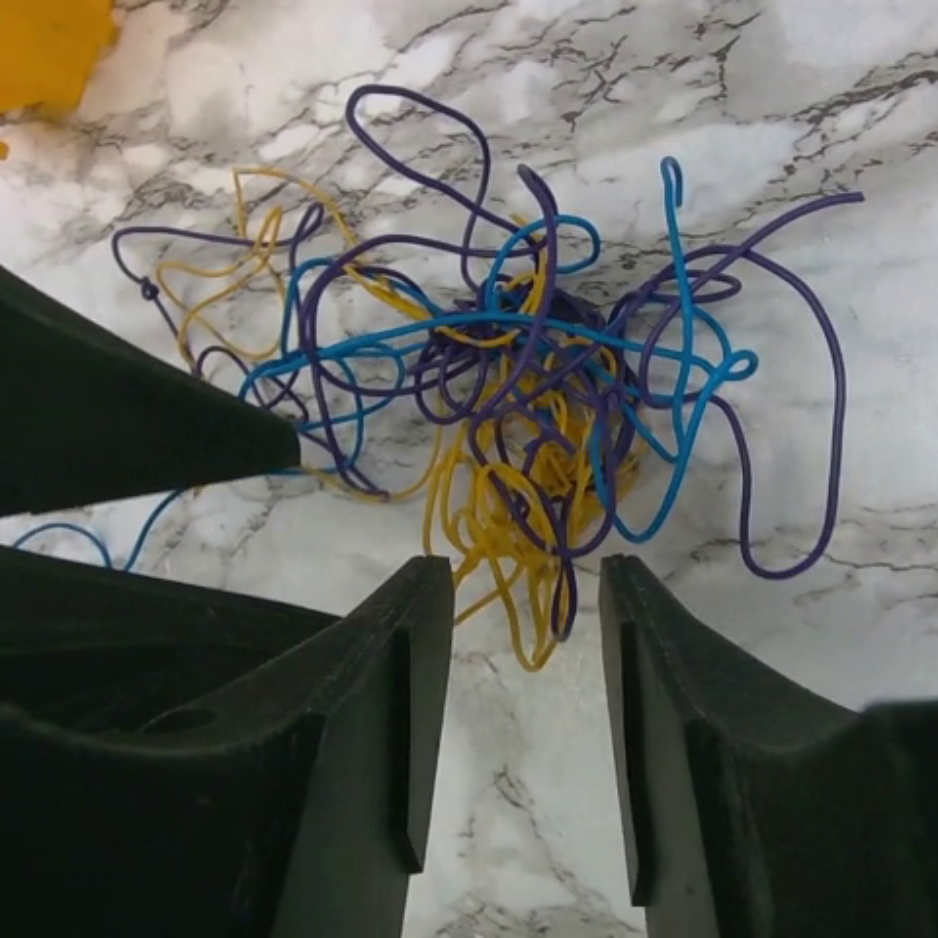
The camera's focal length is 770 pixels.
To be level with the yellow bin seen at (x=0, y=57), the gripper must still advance 0.190 m.
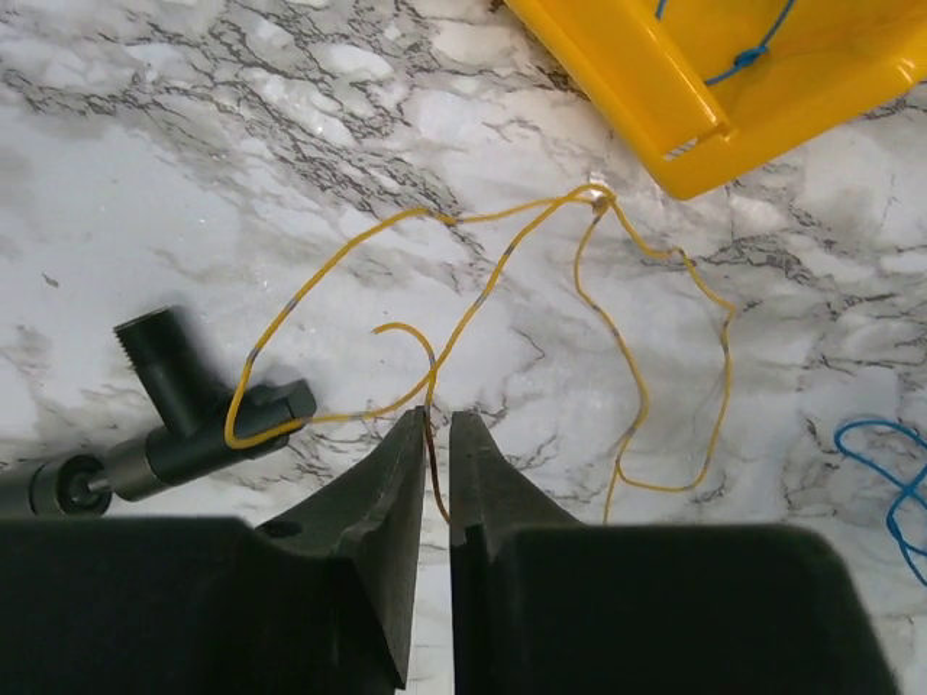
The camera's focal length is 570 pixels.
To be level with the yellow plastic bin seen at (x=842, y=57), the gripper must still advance 0.065 m.
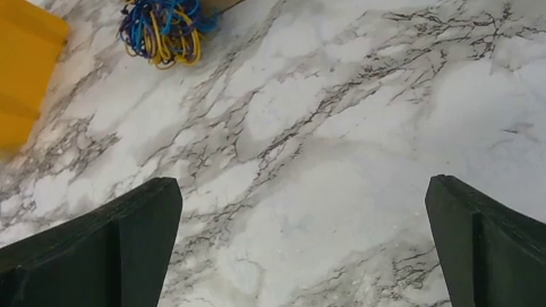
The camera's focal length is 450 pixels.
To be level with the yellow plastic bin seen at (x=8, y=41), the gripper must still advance 0.280 m.
